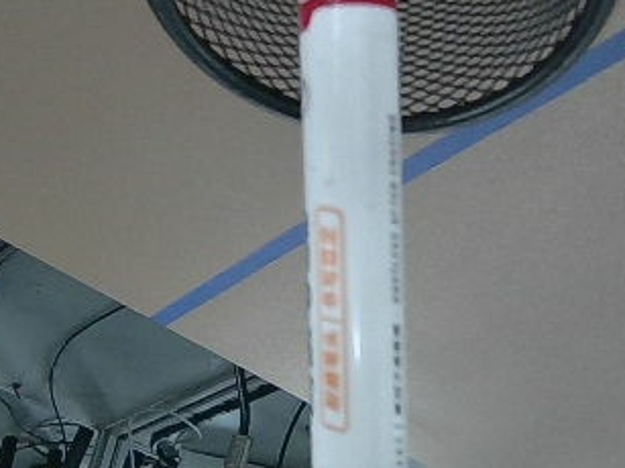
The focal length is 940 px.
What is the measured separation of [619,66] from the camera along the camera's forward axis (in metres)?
0.324

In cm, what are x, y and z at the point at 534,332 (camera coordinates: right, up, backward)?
(10.9, -4.9, -46.5)

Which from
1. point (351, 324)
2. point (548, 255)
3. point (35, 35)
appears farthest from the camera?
point (548, 255)

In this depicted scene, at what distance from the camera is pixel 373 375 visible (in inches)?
5.21

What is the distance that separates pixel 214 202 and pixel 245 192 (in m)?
0.018

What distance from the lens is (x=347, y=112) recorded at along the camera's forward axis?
0.130 metres

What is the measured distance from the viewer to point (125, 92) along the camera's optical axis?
374mm

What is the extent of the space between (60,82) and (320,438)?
275 mm

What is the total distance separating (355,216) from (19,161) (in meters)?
0.323

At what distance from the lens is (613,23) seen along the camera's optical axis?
312mm

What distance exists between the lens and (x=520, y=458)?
0.584 meters

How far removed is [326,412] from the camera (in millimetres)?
135

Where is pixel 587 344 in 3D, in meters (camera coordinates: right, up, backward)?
(0.135, -0.055, -0.468)

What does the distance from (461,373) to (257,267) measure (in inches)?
5.19

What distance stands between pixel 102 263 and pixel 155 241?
0.132ft

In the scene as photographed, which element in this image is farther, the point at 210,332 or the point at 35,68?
the point at 210,332

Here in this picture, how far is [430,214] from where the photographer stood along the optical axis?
40.5 cm

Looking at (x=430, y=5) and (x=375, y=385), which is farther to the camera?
(x=430, y=5)

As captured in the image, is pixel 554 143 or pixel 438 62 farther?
pixel 554 143

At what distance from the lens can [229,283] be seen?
18.64 inches

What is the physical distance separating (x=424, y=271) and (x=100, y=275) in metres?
0.168

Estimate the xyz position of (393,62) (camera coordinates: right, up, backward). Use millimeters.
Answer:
(11, 24, -133)

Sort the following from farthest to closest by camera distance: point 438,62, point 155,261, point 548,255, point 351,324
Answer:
point 155,261, point 548,255, point 438,62, point 351,324
